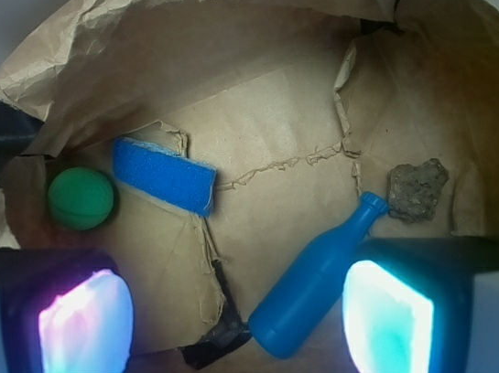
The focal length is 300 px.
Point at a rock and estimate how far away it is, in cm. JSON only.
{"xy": [415, 185], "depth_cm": 17.1}
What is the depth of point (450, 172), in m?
0.19
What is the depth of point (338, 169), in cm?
19.7
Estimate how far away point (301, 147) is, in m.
0.20
